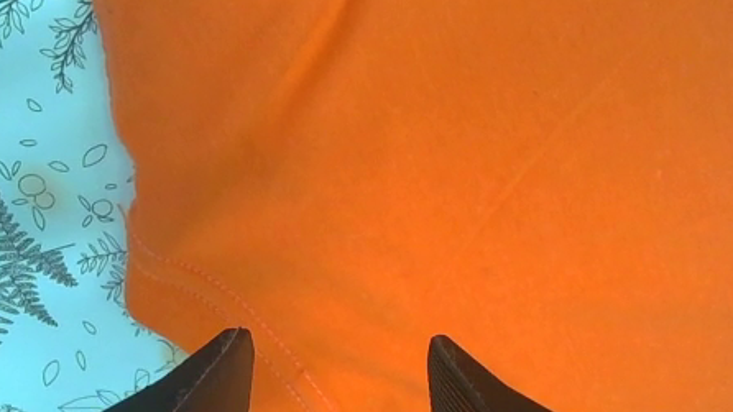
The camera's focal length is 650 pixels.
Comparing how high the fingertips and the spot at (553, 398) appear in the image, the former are higher.
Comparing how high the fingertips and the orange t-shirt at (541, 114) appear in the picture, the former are lower.
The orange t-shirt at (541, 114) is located 131 mm from the end effector's fingertips.
